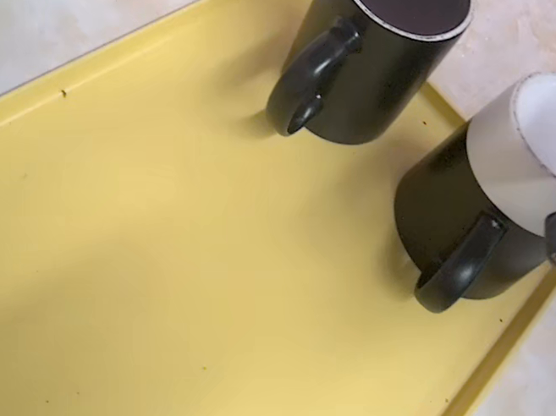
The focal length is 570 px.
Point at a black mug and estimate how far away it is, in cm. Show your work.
Pixel: (387, 19)
Endpoints: (306, 13), (433, 69)
Apparent size = √((433 - 306)² + (69 - 13)²) = 139 px
True size ≈ 7.4 cm
Distance = focal length · true size / apparent size = 570 · 7.4 / 139 = 30.3 cm
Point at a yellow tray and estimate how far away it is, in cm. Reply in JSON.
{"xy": [122, 272], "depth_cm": 28.3}
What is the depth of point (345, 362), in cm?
29.4
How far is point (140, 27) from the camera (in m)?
0.363
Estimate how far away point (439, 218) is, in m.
0.306
